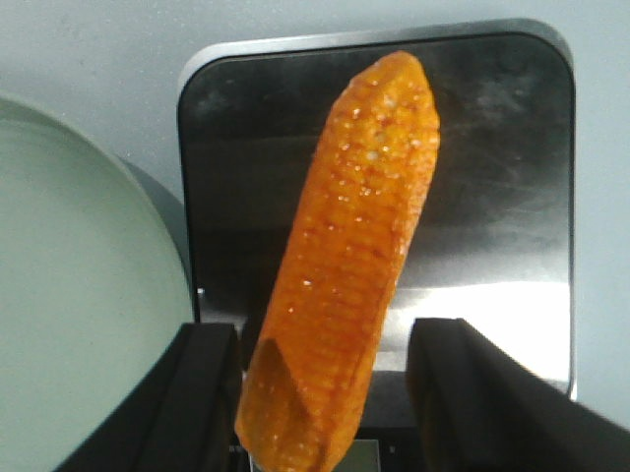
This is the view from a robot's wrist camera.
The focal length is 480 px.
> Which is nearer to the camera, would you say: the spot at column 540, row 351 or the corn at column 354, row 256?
the corn at column 354, row 256
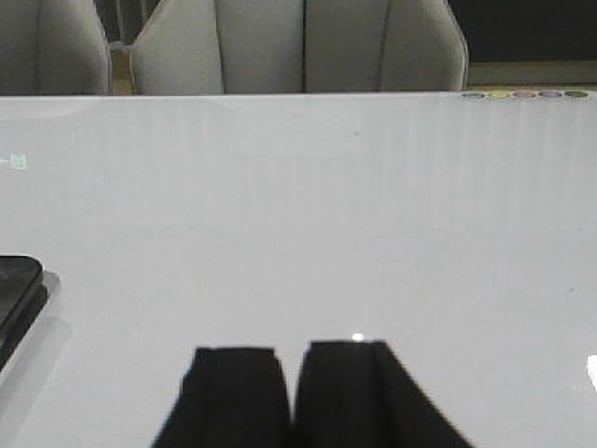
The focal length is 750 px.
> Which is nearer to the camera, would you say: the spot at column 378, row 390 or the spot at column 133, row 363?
the spot at column 378, row 390
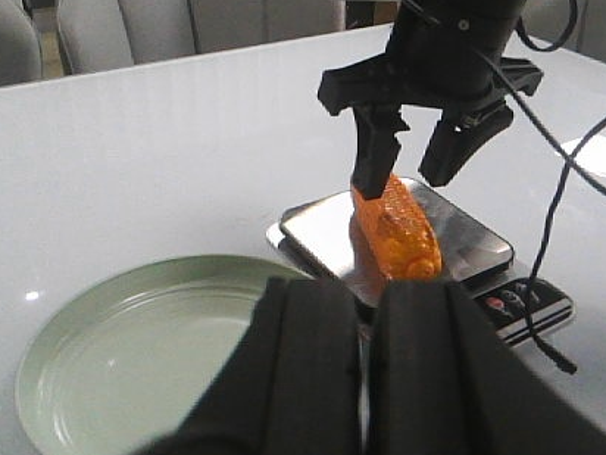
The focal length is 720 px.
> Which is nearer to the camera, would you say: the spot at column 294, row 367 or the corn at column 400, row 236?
the spot at column 294, row 367
